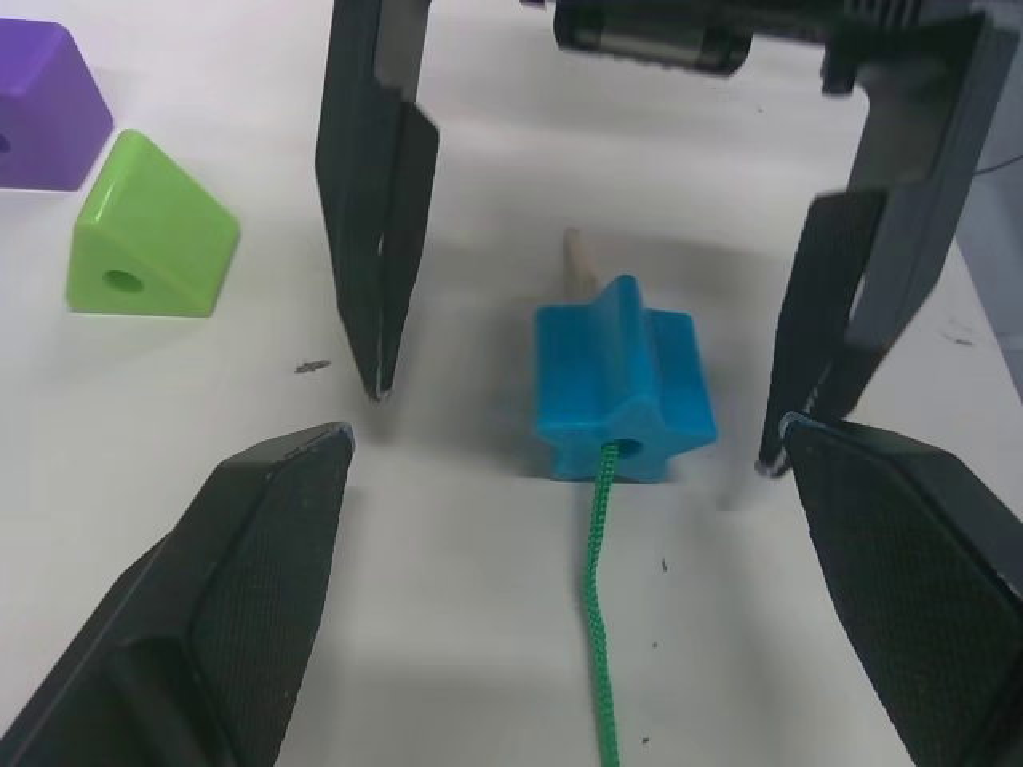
> Suppose the purple plastic block at (55, 115) and the blue star-shaped block at (619, 376) swapped spots. In the image, which side of the blue star-shaped block at (619, 376) would the purple plastic block at (55, 115) then be on: left or right?
A) right
B) left
A
> Scanning the image from right to left, is the light green block at (154, 243) passed before the blue star-shaped block at (619, 376)?
A) no
B) yes
A
